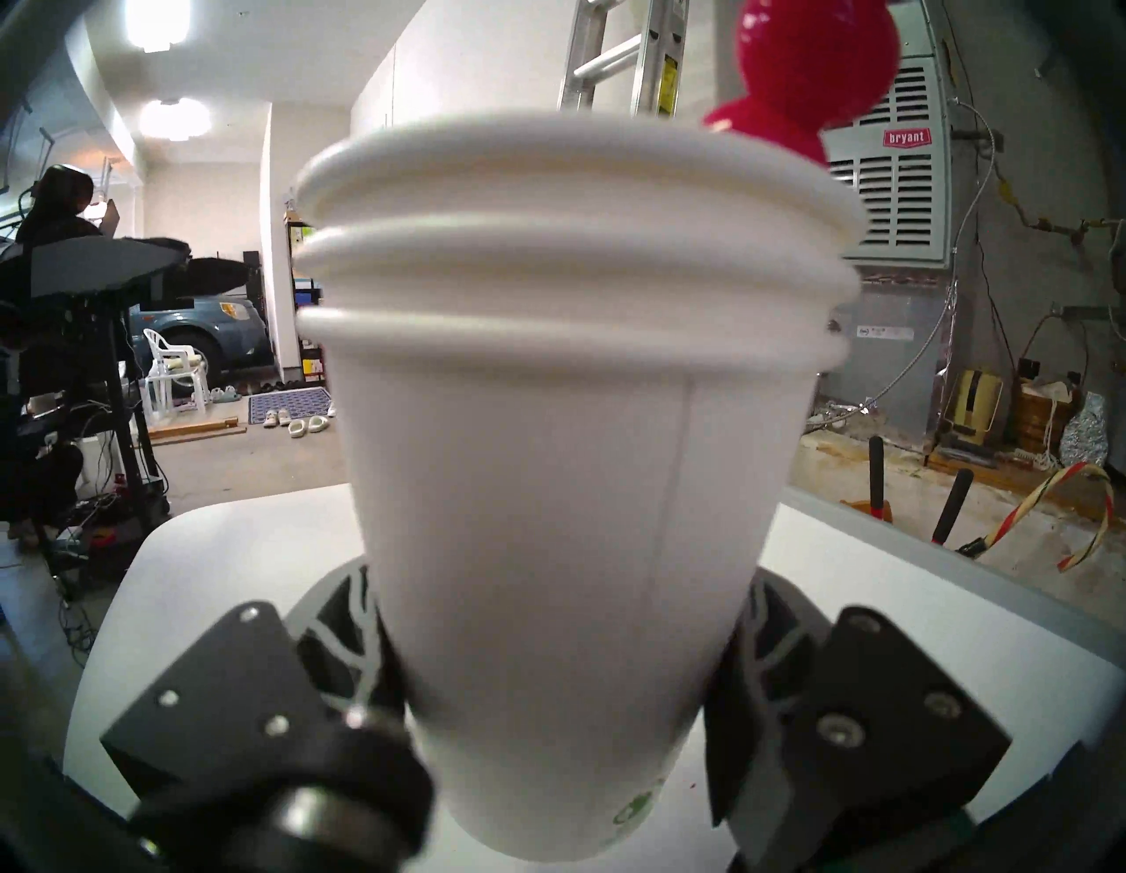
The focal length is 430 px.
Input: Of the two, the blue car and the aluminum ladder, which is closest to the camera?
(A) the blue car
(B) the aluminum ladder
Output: (B)
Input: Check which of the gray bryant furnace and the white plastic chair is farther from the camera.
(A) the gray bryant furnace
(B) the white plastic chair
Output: (B)
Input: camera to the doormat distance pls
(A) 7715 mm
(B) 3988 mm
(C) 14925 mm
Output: (B)
